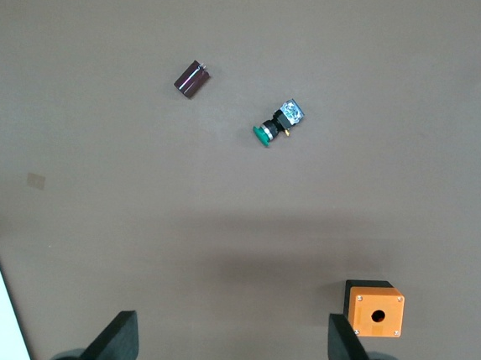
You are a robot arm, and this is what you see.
Query: tool tip to the green-capped switch at 275,125, in tool frame
(Unit: mm) Answer in a sentence.
Result: The end effector reaches the green-capped switch at 275,125 with its fingertips after moving 43 mm to the right, 139 mm up and 368 mm forward.
Query: You're looking through the wrist camera. How would you move to aim straight at the dark block at 192,80, in mm? Answer in a sentence.
Result: To point right at the dark block at 192,80, I need to shift 86 mm to the left and 208 mm up.
Query: Is the target, the orange box at 374,312, left or right of where the fingers are? Answer in a sentence.
Result: To line up with the orange box at 374,312, the gripper must shift right.
Query: How far ahead of the fingertips is the orange box at 374,312, measured along the gripper's pointing direction, in mm? Answer in a sentence.
Result: Along where the gripper points, the separation between its tips and the orange box at 374,312 is 348 mm.
